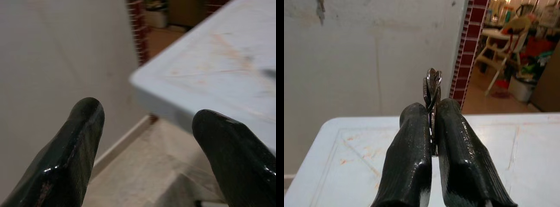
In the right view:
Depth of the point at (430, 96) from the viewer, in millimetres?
92 millimetres

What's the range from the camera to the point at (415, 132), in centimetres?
6.7 centimetres

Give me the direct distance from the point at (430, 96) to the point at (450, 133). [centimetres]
2.9 centimetres

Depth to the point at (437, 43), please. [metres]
0.662 metres

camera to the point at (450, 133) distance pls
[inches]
2.7 inches

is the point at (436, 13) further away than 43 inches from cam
No

